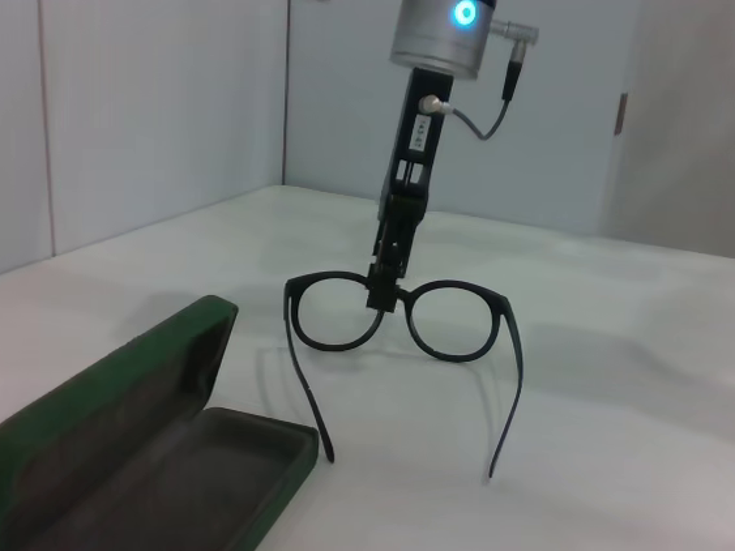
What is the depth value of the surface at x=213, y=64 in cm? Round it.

roughly 82 cm

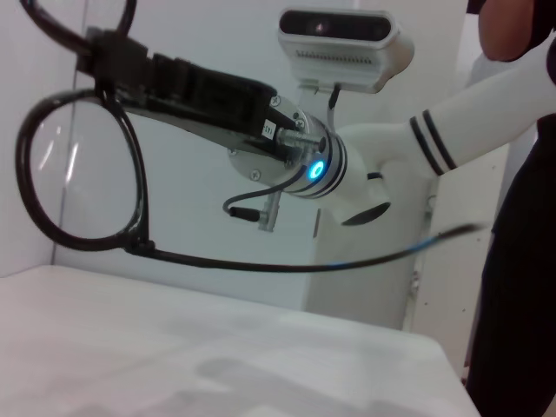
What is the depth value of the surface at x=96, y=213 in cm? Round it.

roughly 81 cm

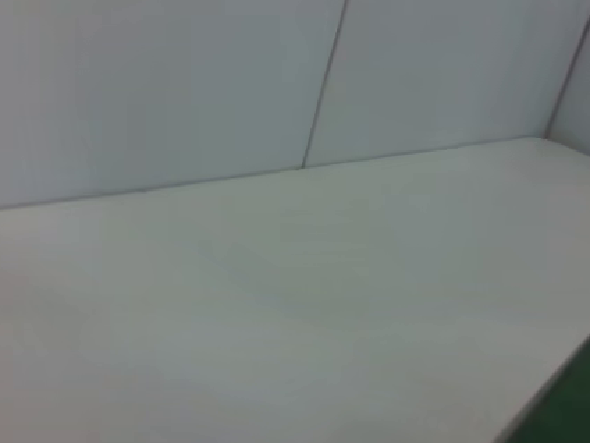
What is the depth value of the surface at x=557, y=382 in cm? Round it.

roughly 22 cm

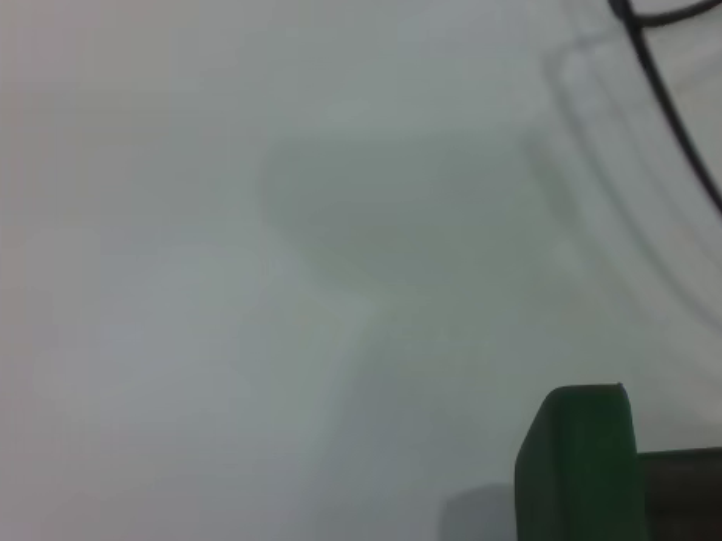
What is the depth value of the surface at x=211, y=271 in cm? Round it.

roughly 32 cm

